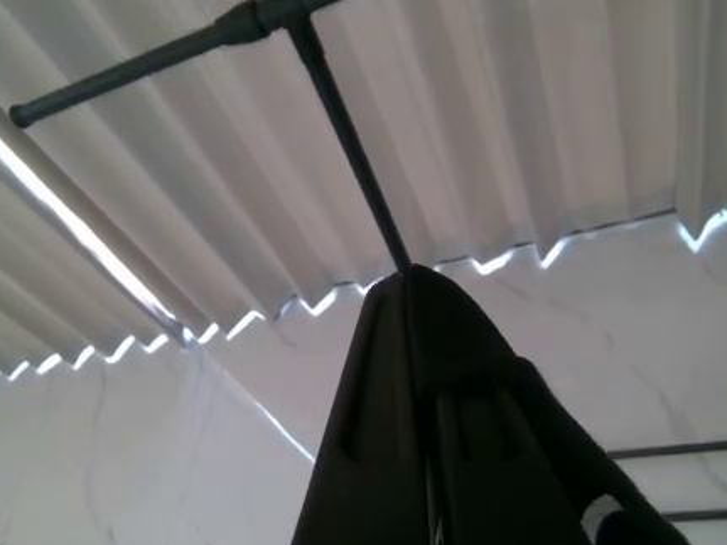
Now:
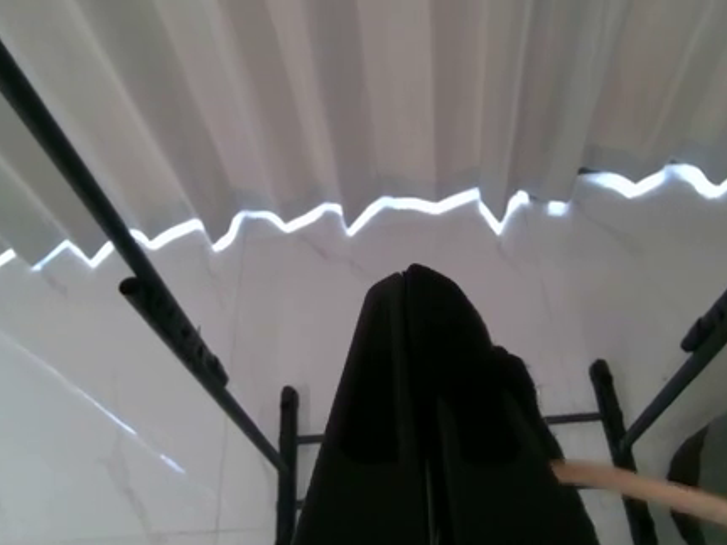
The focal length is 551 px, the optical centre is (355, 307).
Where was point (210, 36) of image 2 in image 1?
[416, 109]
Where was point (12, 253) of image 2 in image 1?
[255, 313]
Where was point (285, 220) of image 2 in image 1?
[482, 262]
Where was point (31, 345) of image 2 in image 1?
[271, 388]
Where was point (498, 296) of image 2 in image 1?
[714, 315]
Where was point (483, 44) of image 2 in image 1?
[667, 71]
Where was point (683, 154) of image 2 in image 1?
out of view
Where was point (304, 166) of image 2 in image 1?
[497, 212]
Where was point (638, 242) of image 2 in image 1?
out of view
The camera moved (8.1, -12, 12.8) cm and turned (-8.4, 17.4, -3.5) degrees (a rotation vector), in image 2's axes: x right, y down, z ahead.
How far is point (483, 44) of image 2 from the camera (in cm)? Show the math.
In image 1: (667, 71)
Lens distortion: small
With the camera's turn undone = (667, 71) rotated by (8.4, -17.4, 3.5) degrees = (502, 18)
Parallax in y = 18 - 44 = -26 px
Pixels from centre = 18 - 307 = -289 px
Depth = (focal length * move down - pixels from centre * move ahead) / parallax = (551 * (-12) - (-289) * 12.8) / (-26) = (-6612 - (-3699.2)) / (-26) = -2912.8 / (-26) = 112.0 cm
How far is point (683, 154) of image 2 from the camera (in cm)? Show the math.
In image 1: out of view, so can't triangulate
Estimated depth ≈ 146.2 cm
